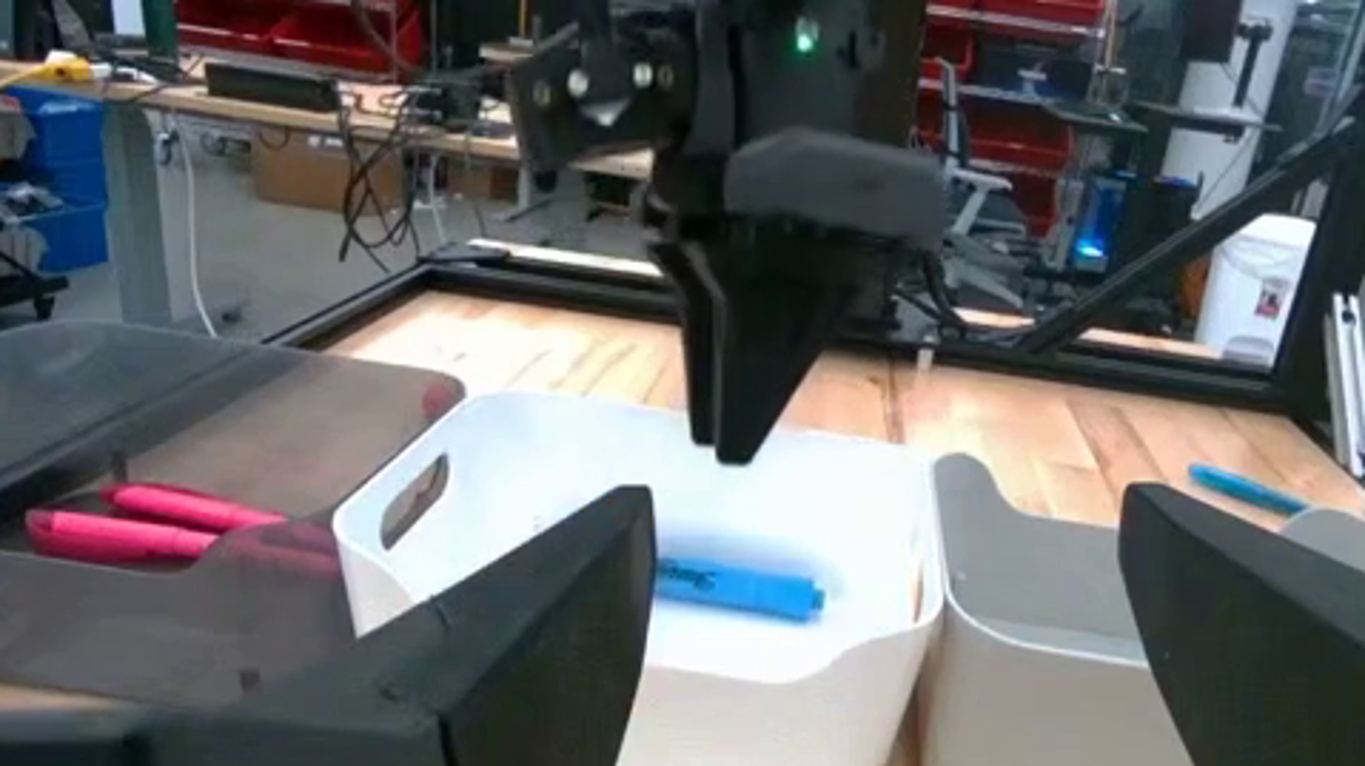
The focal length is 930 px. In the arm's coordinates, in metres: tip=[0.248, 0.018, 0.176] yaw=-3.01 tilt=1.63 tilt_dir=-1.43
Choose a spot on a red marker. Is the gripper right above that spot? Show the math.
Red marker: at (163, 502)
Spot straight below the gripper: below the picture
Gap right in the picture: about -0.273 m
Gap up in the picture: about 0.261 m
Picture right, in the arm's axes = (cos(yaw), sin(yaw)) = (cos(-3.01), sin(-3.01)) = (-0.991, -0.131)
Picture up, in the arm's axes = (-sin(yaw), cos(yaw)) = (0.131, -0.991)
Move = gap right * picture right + gap up * picture up = -0.273 * (-0.991, -0.131) + 0.261 * (0.131, -0.991) = (0.305, -0.223) m
Goal = tip + move = (0.248, 0.018) + (0.305, -0.223) = (0.553, -0.205) m
Distance to move = sqrt(0.305^2 + (-0.223)^2) = 0.378 m
Lined up (within 0.02 m)? 0.378 >= 0.02, so no
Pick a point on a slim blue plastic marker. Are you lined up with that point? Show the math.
Slim blue plastic marker: at (696, 579)
Spot straight below the gripper: below the picture
Gap right in the picture: about -0.040 m
Gap up in the picture: about 0.260 m
Picture right, in the arm's axes = (cos(yaw), sin(yaw)) = (cos(-3.01), sin(-3.01)) = (-0.991, -0.131)
Picture up, in the arm's axes = (-sin(yaw), cos(yaw)) = (0.131, -0.991)
Move = gap right * picture right + gap up * picture up = -0.040 * (-0.991, -0.131) + 0.260 * (0.131, -0.991) = (0.074, -0.252) m
Goal = tip + move = (0.248, 0.018) + (0.074, -0.252) = (0.322, -0.234) m
Distance to move = sqrt(0.074^2 + (-0.252)^2) = 0.263 m
Lined up (within 0.02 m)? 0.263 >= 0.02, so no
